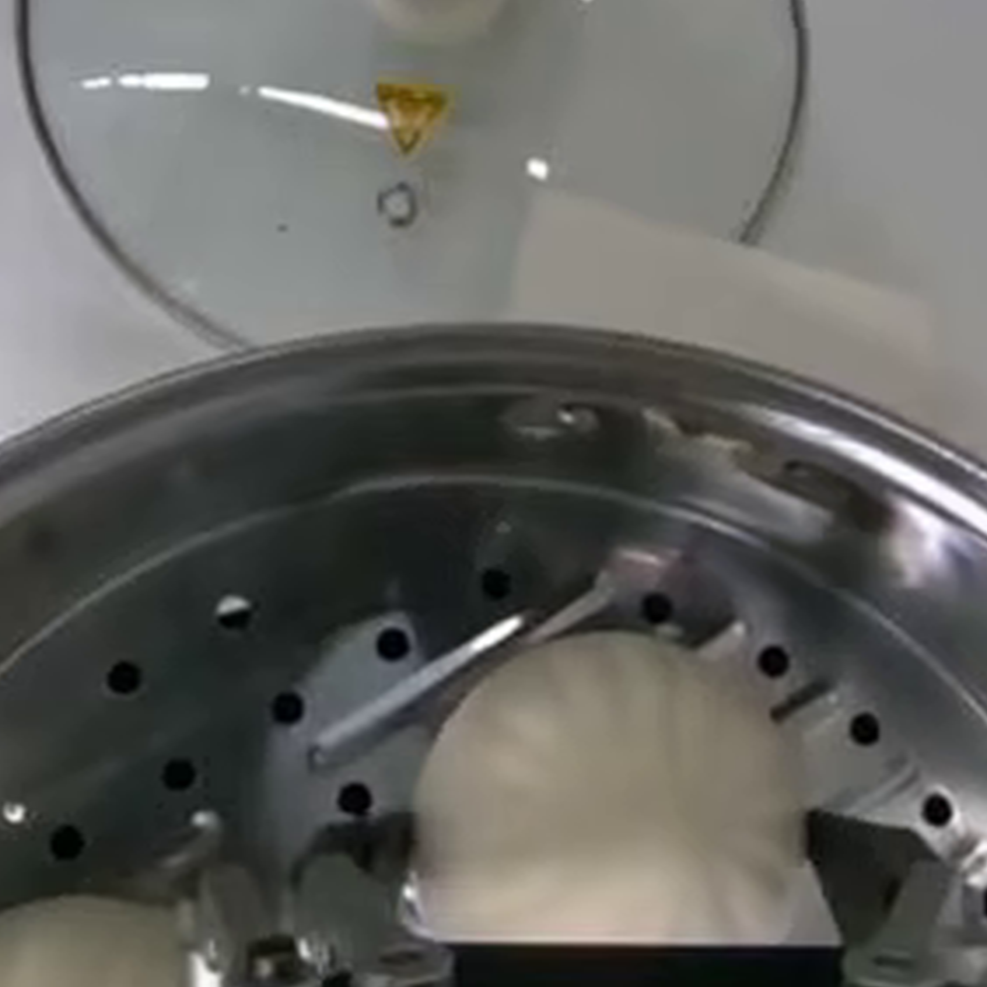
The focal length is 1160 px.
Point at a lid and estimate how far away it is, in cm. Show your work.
Location: (316, 82)
Endpoints: (40, 129), (792, 129)
Span in pixels = 792 - 40 = 752 px
Real span ~ 27.1 cm
Depth = focal length * real span / span in pixels = 1160 * 27.1 / 752 = 41.8 cm
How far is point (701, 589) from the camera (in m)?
0.249
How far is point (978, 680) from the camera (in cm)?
23.8
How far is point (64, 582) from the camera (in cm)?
22.1
